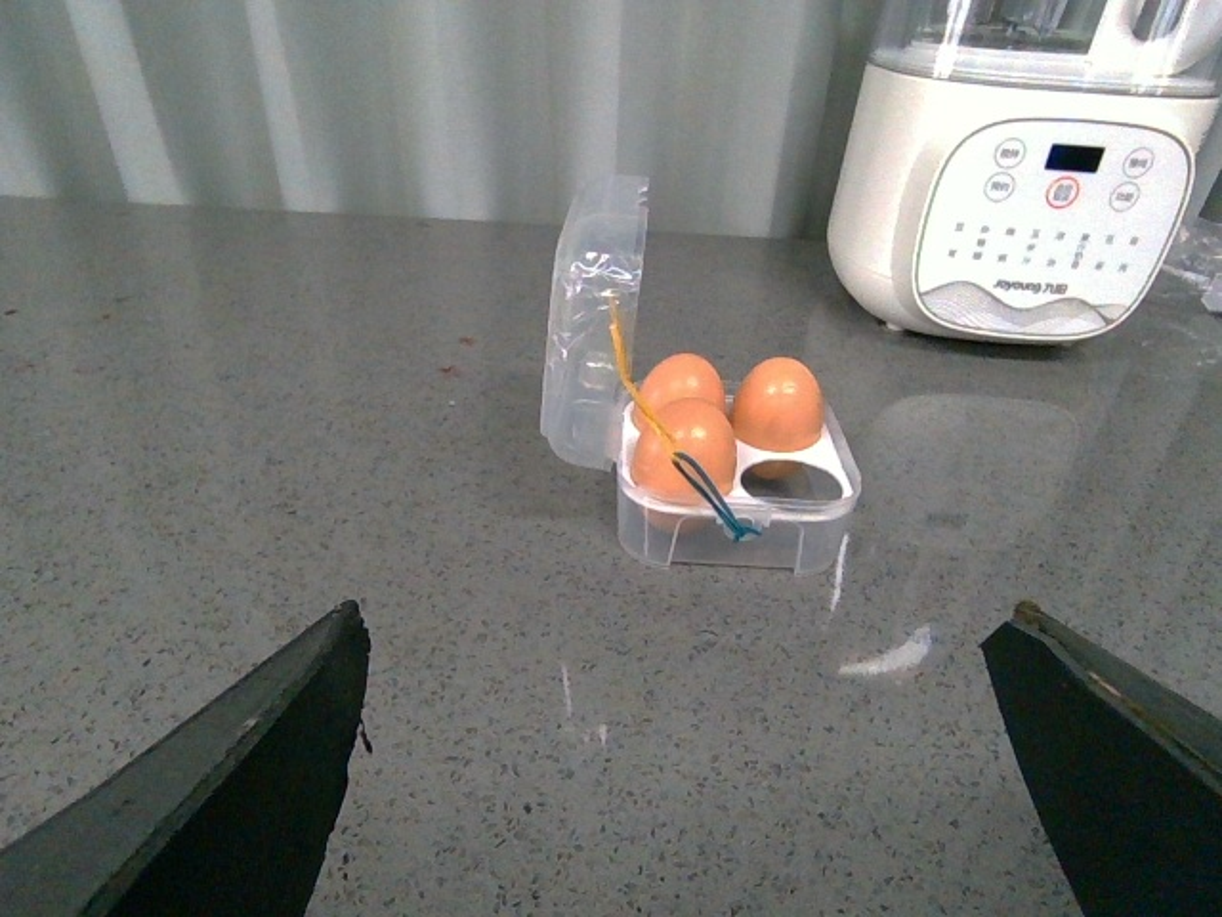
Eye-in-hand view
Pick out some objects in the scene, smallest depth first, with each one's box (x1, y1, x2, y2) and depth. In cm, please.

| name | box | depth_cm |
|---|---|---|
| brown egg | [630, 397, 737, 504] | 29.4 |
| clear plastic egg carton | [615, 403, 861, 575] | 29.6 |
| brown egg | [731, 357, 825, 478] | 32.0 |
| brown egg | [632, 353, 726, 430] | 33.2 |
| white blender | [829, 0, 1222, 344] | 44.1 |

